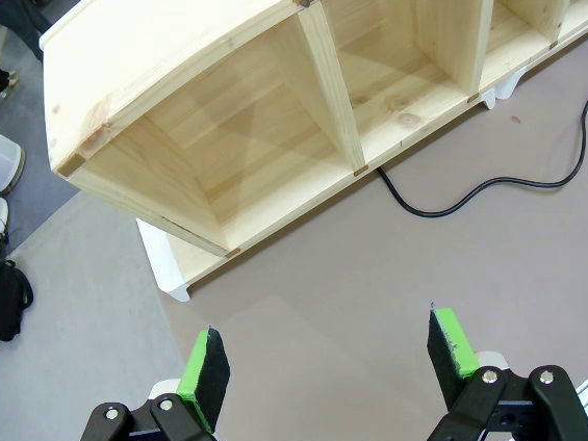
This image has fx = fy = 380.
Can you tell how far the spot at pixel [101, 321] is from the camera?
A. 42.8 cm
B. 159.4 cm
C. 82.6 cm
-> B
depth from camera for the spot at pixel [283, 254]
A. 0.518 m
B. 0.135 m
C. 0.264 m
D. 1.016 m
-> A
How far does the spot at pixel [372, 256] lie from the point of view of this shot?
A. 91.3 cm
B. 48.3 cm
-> B
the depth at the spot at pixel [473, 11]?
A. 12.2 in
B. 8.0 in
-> A
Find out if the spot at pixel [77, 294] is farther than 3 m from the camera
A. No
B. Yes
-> A
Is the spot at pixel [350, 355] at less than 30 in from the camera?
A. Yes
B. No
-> A
